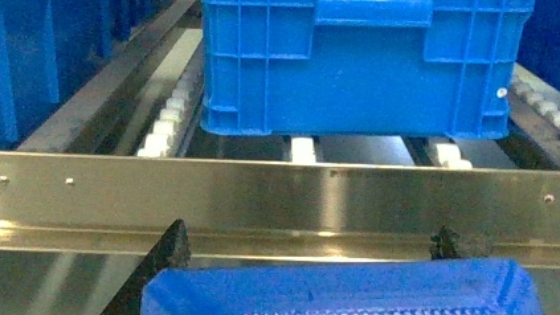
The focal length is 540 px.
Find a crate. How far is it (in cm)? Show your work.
Location: (366, 49)
Edges: (203, 32), (521, 36)
Span in the image = √((521 - 203)² + (36 - 32)²) = 318 px
Physical span ≈ 29.7 cm
Depth = focal length × physical span / span in the image = 540 × 29.7 / 318 = 50.4 cm
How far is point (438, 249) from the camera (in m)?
0.12
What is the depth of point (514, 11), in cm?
48.3
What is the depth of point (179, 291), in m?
0.07
